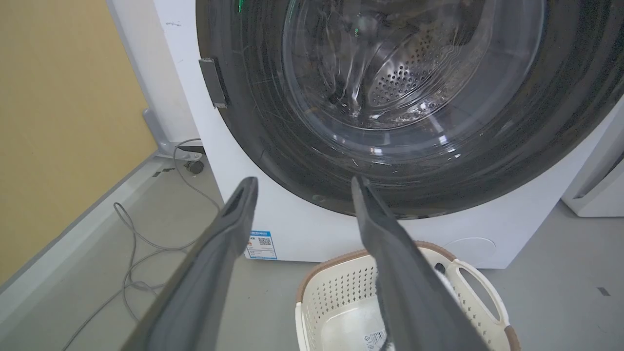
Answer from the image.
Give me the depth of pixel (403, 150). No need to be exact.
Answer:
38 cm
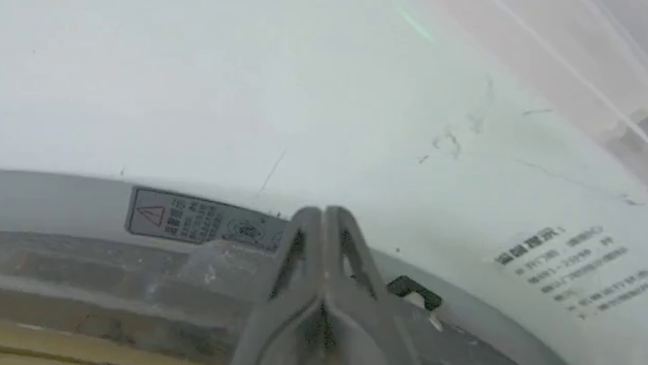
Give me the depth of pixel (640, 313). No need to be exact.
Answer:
17 cm
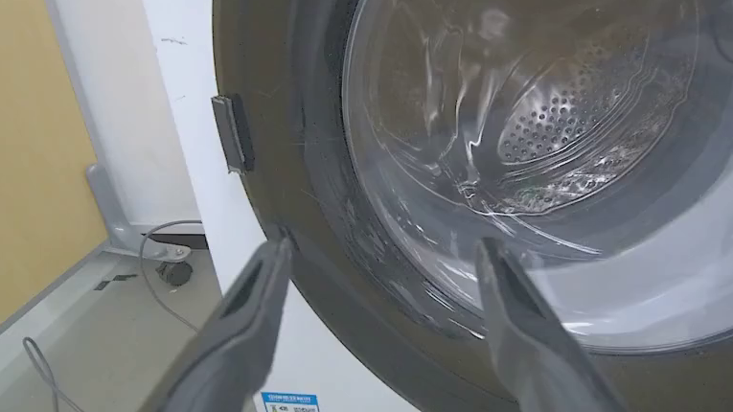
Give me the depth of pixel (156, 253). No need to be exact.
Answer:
107 cm
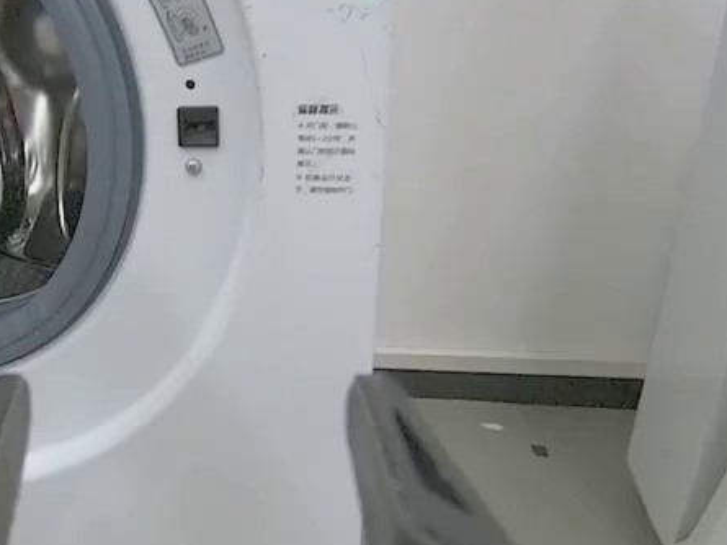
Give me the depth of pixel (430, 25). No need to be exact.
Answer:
90 cm
